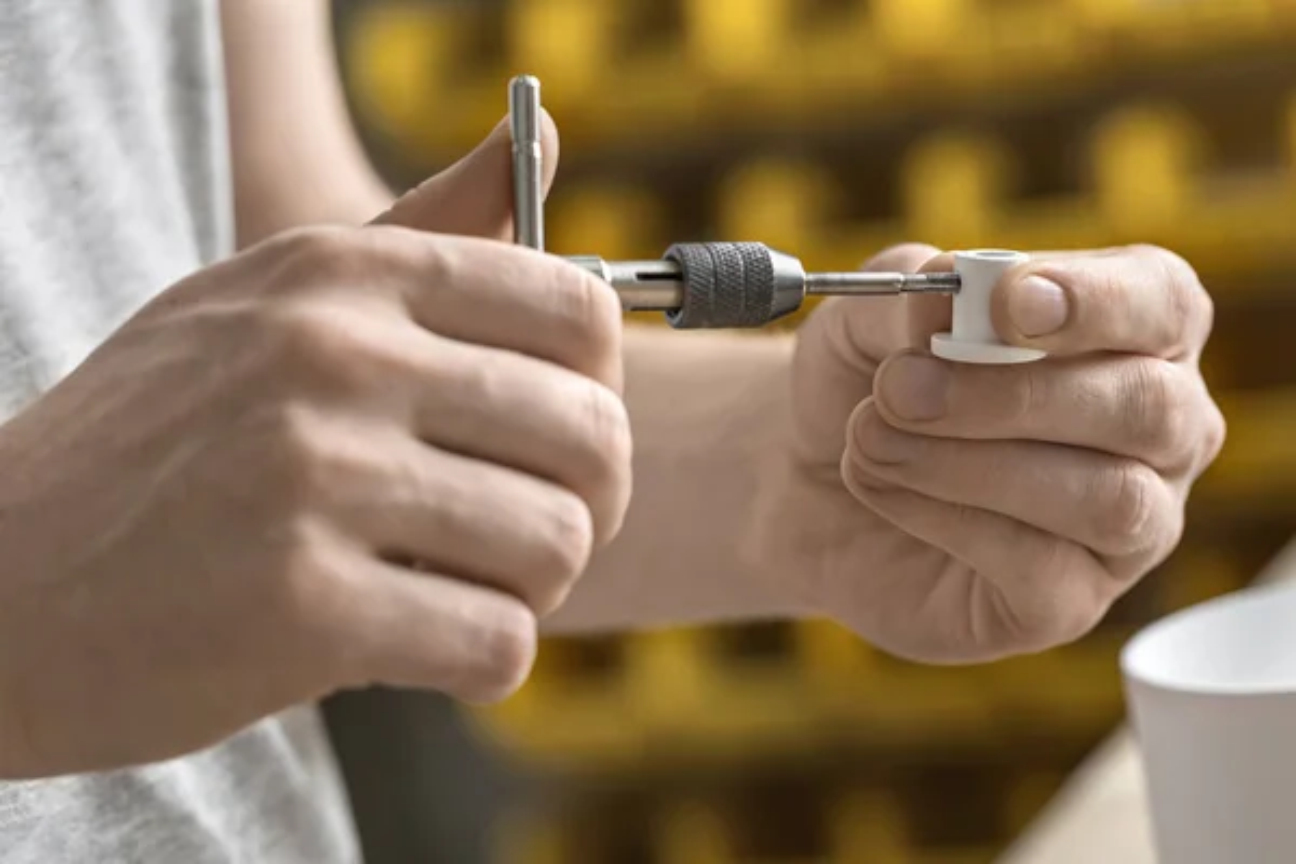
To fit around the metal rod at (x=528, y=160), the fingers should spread 0.2 inches.
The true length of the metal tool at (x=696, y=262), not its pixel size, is 3.8 inches.
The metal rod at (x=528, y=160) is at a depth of 20.3 inches.
